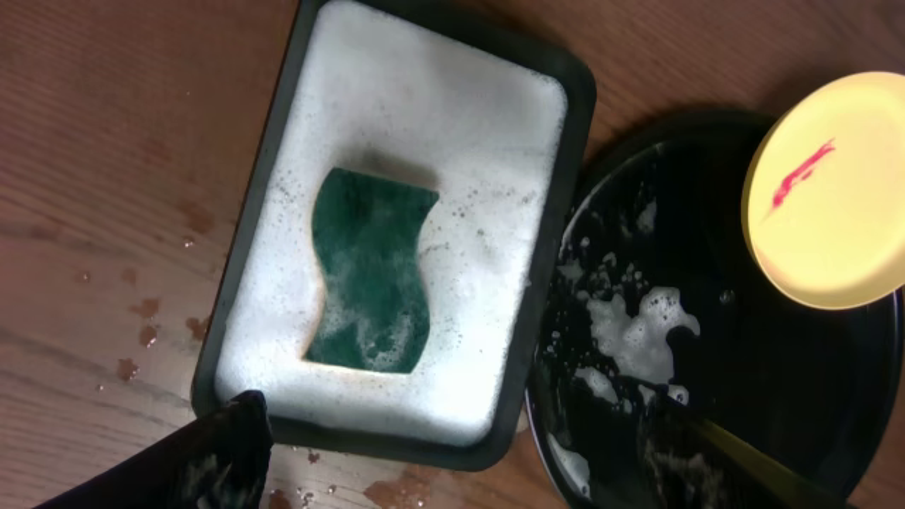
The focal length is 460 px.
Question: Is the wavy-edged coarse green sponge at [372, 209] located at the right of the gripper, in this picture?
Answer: No.

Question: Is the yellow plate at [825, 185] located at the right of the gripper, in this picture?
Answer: Yes.

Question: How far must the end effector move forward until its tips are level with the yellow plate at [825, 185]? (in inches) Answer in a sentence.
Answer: The fingertips would draw even with the yellow plate at [825, 185] after a forward move of 11.3 in.

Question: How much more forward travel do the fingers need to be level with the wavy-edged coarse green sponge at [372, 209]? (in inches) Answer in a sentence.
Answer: Looking down the gripper's axis, the fingertips are behind the wavy-edged coarse green sponge at [372, 209] by 7.5 in.

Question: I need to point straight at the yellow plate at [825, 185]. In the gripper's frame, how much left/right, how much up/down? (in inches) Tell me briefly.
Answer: The gripper should go 11.9 in right and 1.6 in down.

